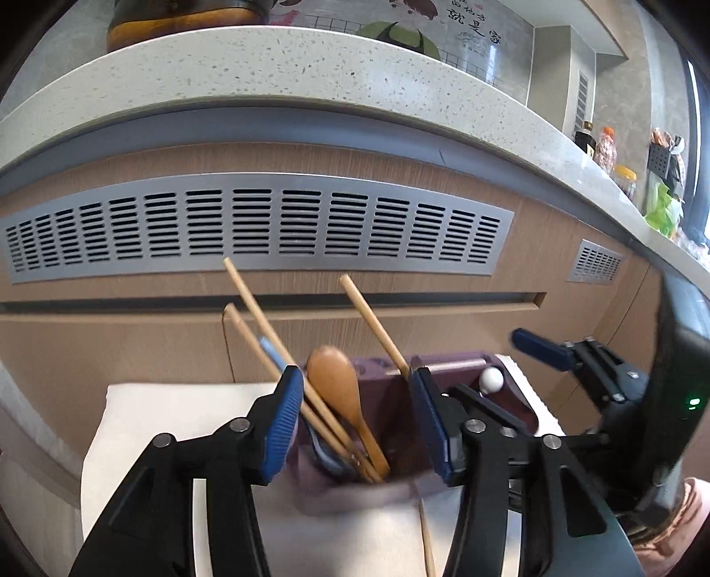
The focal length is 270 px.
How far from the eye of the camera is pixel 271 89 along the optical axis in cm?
12.4

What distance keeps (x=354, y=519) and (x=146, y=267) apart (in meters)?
0.276

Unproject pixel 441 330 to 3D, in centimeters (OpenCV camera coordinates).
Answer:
(10.5, 3.8, 32.3)

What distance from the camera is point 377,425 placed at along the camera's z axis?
0.215m

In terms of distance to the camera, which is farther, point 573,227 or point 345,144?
point 573,227

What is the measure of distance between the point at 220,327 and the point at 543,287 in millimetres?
430

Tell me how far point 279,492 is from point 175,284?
0.200m

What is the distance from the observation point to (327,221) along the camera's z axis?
0.209 m

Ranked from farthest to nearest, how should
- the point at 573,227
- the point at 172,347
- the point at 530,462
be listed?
the point at 573,227
the point at 172,347
the point at 530,462

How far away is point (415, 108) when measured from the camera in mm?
152

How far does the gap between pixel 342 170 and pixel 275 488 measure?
26.8 centimetres

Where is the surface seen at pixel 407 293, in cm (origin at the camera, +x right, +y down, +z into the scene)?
(5.4, -0.7, 28.3)

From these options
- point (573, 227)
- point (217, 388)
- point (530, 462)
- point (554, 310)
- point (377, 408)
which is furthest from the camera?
point (554, 310)

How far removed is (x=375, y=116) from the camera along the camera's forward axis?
160 millimetres

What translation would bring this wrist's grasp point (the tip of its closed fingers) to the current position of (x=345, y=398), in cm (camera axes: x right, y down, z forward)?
(-0.7, 3.0, 4.3)

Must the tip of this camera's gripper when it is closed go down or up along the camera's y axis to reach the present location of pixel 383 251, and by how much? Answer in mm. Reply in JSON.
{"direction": "up", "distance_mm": 78}

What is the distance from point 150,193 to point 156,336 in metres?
0.143

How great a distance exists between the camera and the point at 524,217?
25.9cm

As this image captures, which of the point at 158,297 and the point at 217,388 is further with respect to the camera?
the point at 217,388

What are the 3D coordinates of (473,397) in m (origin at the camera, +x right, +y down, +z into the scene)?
(0.068, 0.056, 0.140)

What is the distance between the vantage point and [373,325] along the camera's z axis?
0.174 m

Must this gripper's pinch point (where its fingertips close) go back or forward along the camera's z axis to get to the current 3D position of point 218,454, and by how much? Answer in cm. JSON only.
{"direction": "back", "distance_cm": 6.9}

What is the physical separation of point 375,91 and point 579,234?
37.3 centimetres

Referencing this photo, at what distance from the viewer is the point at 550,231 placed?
0.929 ft

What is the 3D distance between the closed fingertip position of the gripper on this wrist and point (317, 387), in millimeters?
51

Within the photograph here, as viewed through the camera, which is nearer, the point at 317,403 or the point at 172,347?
the point at 317,403

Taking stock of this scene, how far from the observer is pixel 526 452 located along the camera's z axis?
0.065 m
